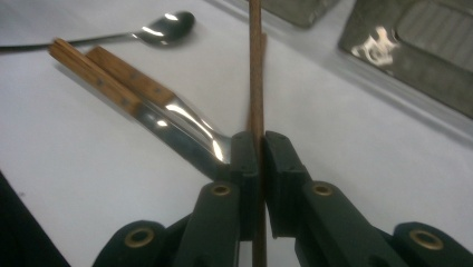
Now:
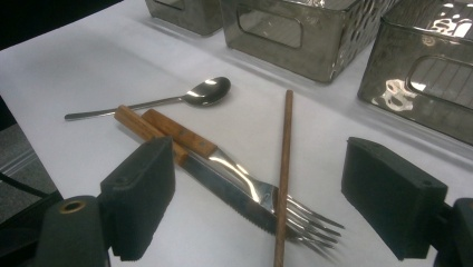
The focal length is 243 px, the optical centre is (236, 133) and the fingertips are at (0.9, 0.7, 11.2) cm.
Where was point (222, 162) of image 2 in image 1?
[181, 113]
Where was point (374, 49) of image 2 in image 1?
out of view
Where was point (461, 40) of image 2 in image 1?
out of view
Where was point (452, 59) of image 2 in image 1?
[444, 3]
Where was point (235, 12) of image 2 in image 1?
out of view
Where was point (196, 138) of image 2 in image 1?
[151, 84]
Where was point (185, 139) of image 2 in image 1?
[138, 84]
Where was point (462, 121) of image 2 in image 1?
[440, 78]
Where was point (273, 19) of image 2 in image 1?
out of view
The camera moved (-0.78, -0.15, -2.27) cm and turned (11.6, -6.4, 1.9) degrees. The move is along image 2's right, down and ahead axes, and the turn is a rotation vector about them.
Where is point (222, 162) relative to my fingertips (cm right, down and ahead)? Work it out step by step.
Match in image 1: (181, 113)
Lens distortion: small
With the camera's turn undone = (181, 113) rotated by (-11.6, 6.4, -1.9) degrees = (209, 164)
Parallax in x = 209 − 222 = -13 px
Pixels from centre = 209 − 236 = -27 px
Depth = (focal length × move right − pixels from centre × move ahead) / parallax = (243 × (-0.78) − (-27) × (-2.27)) / (-13) = (-189.54 − 61.29) / (-13) = -250.83 / (-13) = 19.3 cm
Right of the camera = (x − centre x) × depth / focal length = (222 − 236) × 19.3 / 243 = -1.1 cm
Down from the camera = (y − centre y) × depth / focal length = (162 − 133) × 19.3 / 243 = 2.3 cm
From the fingertips = (right, down, depth) − fingertips = (-1.1, 2.3, 19.3) − (0.9, 0.7, 11.2) = (-2.0, 1.6, 8.1) cm
If I closed now, would that point be between the fingertips? no
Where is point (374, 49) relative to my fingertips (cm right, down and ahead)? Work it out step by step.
Match in image 1: out of view, so can't triangulate
Depth by eye ≈ 19.2 cm
Right of the camera = (x − centre x) × depth / focal length = (374 − 236) × 19.2 / 243 = 10.9 cm
Down from the camera = (y − centre y) × depth / focal length = (49 − 133) × 19.2 / 243 = -6.6 cm
From the fingertips = (right, down, depth) − fingertips = (10.9, -6.6, 19.2) − (0.9, 0.7, 11.2) = (10.0, -7.3, 8.0) cm
If I closed now, would that point be between the fingertips? no
